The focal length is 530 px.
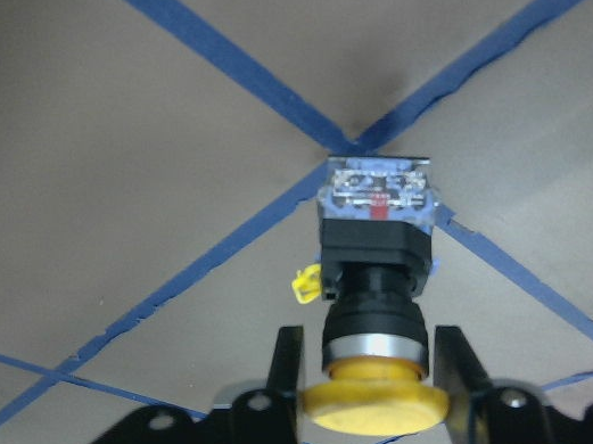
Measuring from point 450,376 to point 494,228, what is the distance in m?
0.103

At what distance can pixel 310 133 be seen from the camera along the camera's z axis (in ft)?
0.592

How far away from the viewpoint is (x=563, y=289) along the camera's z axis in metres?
0.251

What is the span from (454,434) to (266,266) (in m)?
0.128

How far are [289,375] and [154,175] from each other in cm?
10.3

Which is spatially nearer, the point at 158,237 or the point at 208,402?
the point at 158,237

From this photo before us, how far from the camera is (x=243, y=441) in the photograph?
0.094m

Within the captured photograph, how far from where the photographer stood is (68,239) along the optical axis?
8.90 inches

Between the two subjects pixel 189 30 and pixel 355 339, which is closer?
pixel 355 339

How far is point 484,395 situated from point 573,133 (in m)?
0.111

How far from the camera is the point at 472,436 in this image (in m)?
0.112

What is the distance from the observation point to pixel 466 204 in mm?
206

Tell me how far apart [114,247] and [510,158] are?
0.163 metres

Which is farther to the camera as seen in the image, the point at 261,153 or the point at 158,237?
the point at 158,237

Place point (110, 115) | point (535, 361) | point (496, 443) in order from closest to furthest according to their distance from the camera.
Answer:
point (496, 443) → point (110, 115) → point (535, 361)

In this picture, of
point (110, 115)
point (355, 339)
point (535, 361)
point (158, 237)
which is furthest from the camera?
point (535, 361)

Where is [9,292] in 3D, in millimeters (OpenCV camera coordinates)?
(-133, 33, 256)

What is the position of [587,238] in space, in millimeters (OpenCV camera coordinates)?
(125, 7, 221)

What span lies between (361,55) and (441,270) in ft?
0.390

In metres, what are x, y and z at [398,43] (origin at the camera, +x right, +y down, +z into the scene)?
(0.030, -0.052, 0.154)

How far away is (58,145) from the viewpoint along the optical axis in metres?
0.187

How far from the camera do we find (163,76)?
0.541 ft

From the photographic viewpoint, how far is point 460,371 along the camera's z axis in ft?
0.397
